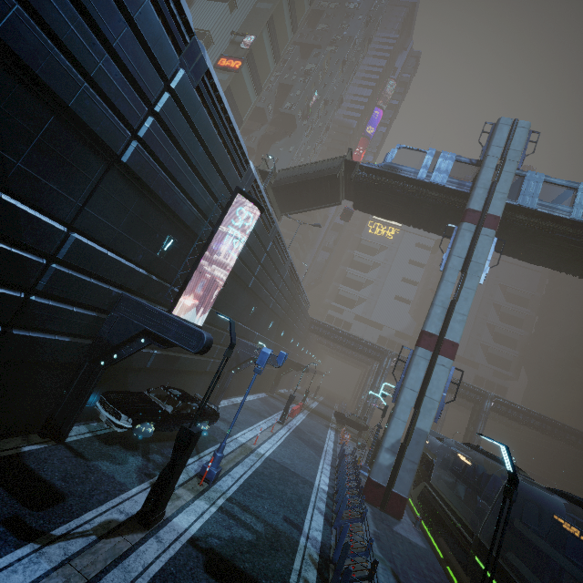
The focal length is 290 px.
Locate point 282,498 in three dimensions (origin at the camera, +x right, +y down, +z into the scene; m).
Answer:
(-0.36, 8.61, 12.11)

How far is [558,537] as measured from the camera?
8.95 meters

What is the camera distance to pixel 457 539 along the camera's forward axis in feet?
41.2

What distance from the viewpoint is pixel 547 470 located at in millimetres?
42844

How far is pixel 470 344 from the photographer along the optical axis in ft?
256

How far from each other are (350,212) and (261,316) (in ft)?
91.6

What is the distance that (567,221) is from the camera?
19.4 metres

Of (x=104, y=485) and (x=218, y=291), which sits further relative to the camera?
(x=218, y=291)

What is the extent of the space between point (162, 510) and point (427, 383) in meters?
14.6

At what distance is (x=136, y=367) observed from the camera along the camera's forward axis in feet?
40.0

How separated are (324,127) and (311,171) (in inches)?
1656

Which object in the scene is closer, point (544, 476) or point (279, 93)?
point (544, 476)

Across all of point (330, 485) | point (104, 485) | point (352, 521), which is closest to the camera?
point (104, 485)

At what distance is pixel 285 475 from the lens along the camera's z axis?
47.8ft

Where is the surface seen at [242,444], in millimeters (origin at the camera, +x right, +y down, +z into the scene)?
(-2666, 8396, 15945)

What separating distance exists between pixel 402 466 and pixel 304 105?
55.7 meters

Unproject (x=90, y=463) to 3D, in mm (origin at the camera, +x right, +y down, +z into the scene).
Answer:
(-6089, 5205, 8836)

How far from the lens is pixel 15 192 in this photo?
6488 mm

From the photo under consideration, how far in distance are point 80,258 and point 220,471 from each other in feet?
29.4

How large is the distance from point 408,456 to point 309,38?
70688mm

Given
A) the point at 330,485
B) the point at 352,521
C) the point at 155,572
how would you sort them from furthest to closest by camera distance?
1. the point at 330,485
2. the point at 352,521
3. the point at 155,572

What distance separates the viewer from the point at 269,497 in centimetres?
1167

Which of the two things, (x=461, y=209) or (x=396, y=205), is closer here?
(x=461, y=209)
